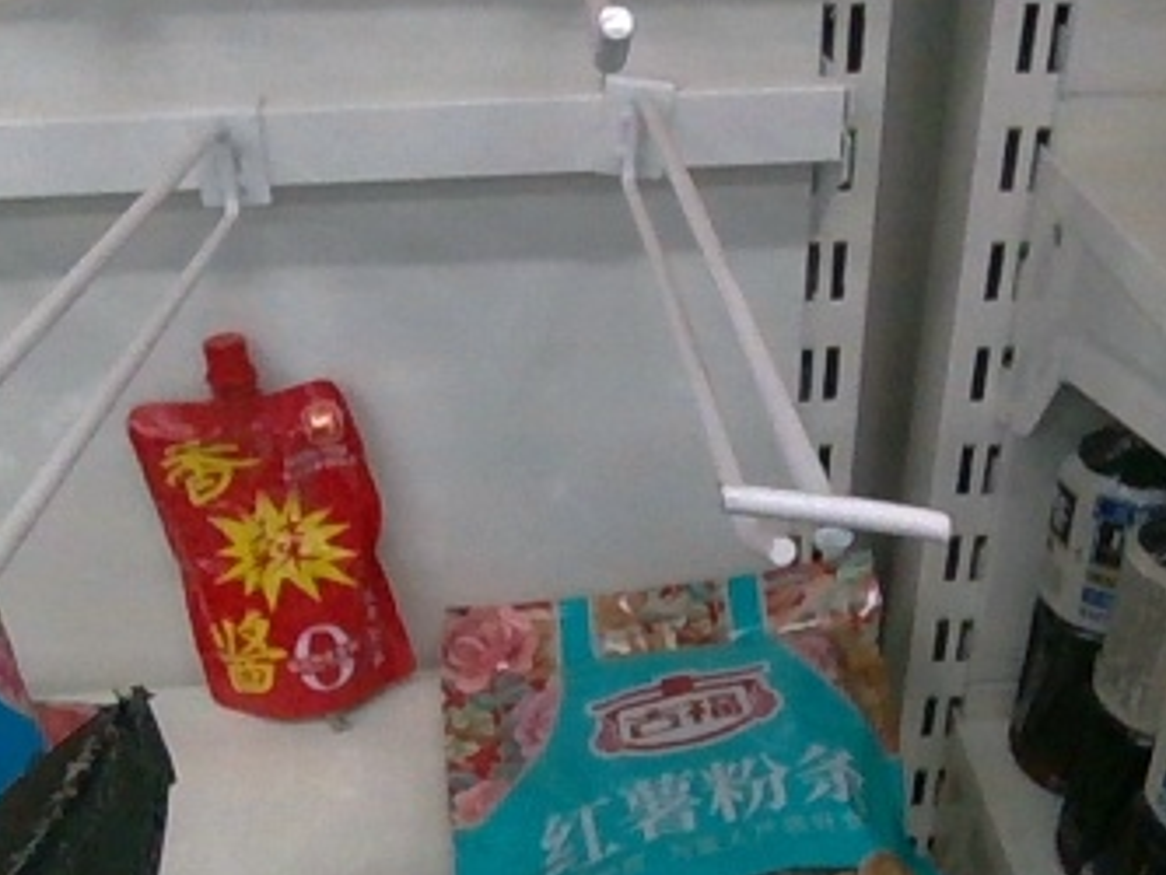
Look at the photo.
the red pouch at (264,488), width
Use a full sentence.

Measured across, the red pouch at (264,488) comes to 90 millimeters.

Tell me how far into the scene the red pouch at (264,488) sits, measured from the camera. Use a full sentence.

The red pouch at (264,488) lies at roughly 596 millimeters from the camera.

